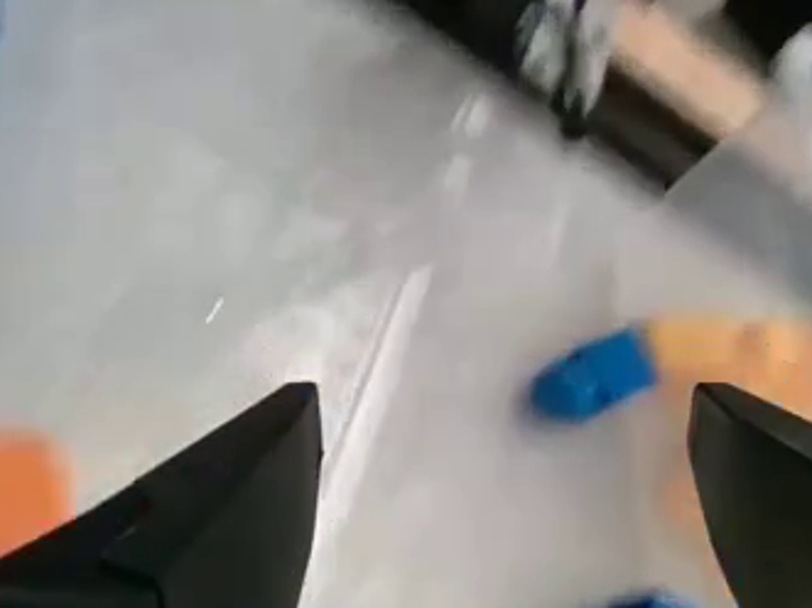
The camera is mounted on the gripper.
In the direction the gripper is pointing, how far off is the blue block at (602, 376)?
The blue block at (602, 376) is 9.3in ahead.
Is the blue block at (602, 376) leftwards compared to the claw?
no
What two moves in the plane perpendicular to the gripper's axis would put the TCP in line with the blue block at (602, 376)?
It's 2.7in to the right and 4.3in down in the gripper's frame.
